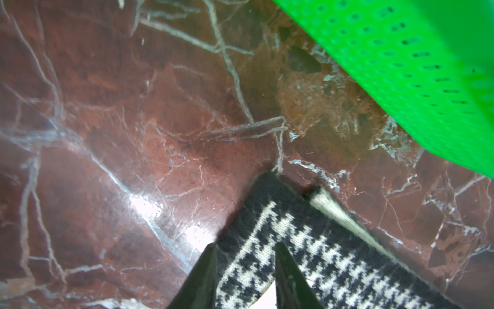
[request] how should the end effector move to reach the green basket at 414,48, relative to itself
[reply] The hand-frame displacement from the fingertips to the green basket at 414,48 is 6.1 cm to the right, 9.2 cm up and 1.0 cm forward.
